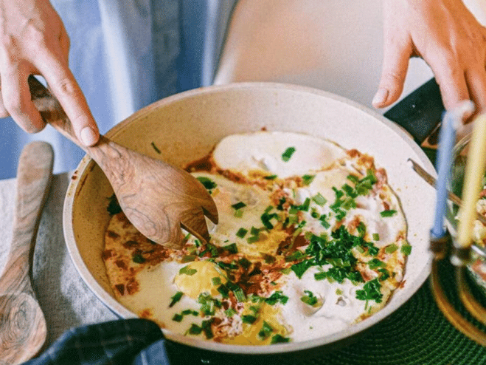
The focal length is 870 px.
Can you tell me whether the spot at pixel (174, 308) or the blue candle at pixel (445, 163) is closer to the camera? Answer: The blue candle at pixel (445, 163)
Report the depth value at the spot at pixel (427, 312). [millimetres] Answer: 872 mm
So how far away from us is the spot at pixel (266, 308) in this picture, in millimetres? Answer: 855 mm
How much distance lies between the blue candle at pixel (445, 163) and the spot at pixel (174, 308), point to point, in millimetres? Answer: 370 mm
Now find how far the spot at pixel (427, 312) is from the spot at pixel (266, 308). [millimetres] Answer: 162 mm
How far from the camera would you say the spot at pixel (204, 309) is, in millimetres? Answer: 848 mm
